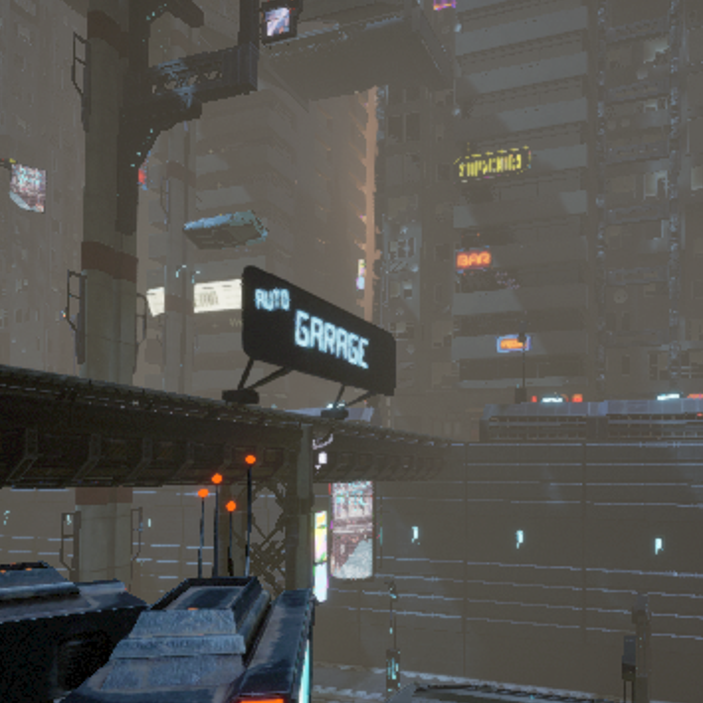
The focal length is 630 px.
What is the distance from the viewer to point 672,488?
26464mm

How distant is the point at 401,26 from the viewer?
43.6 m

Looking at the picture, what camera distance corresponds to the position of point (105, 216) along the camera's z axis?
92.0ft

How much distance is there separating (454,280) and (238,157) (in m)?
21.7

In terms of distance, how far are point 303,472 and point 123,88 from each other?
18.1 meters

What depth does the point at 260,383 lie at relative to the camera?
52.3 ft

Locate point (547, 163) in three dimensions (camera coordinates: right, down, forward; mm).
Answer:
(13091, -12019, 42421)

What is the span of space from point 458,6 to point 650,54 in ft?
44.5

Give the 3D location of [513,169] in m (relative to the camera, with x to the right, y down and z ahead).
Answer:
(11.04, -11.73, 43.23)

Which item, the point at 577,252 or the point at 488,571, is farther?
the point at 577,252

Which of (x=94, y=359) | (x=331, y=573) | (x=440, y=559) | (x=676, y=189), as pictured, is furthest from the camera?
(x=676, y=189)

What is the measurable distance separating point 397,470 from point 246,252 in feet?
114

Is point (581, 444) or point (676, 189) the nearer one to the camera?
point (581, 444)

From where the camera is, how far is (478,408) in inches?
1755

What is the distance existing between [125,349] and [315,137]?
41.2 meters

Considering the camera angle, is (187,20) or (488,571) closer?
(488,571)

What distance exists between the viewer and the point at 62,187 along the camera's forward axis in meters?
73.3

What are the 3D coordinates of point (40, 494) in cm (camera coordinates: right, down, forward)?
(-2008, 989, 4511)

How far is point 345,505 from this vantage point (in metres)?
34.3

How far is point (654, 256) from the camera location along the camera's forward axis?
136 feet

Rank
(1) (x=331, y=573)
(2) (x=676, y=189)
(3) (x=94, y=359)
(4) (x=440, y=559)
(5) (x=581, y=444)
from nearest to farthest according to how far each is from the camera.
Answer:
(3) (x=94, y=359) < (5) (x=581, y=444) < (4) (x=440, y=559) < (1) (x=331, y=573) < (2) (x=676, y=189)

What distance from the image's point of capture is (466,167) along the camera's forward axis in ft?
147

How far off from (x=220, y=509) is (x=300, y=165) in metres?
44.0
